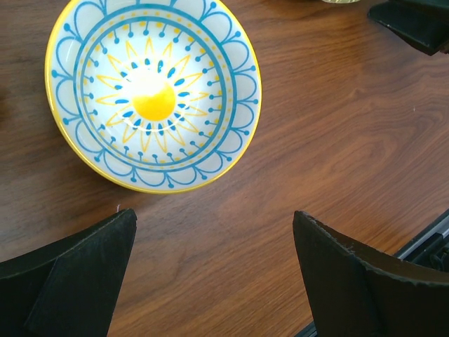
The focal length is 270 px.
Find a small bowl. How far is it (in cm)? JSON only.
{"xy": [153, 80], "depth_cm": 18.9}
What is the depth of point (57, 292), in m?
0.078
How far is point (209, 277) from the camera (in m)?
0.249
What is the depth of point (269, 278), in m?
0.286
